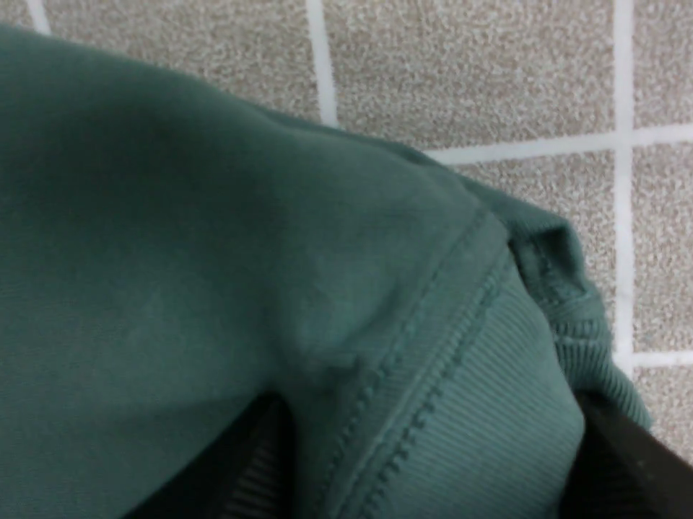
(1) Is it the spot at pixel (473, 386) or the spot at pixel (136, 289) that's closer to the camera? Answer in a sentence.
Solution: The spot at pixel (473, 386) is nearer the lens.
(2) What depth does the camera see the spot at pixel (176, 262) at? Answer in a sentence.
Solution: It's roughly 111 millimeters from the lens.
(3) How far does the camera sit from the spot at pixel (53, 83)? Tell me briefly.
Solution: Roughly 111 millimeters.
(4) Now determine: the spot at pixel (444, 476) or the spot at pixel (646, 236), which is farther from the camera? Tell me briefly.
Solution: Looks like the spot at pixel (646, 236).
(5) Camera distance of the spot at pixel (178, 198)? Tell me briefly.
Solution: Maybe 109 millimeters.
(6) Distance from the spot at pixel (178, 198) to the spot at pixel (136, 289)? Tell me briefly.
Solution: Close to 17 millimeters.
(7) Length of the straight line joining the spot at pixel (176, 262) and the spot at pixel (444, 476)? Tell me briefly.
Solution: Roughly 56 millimeters.
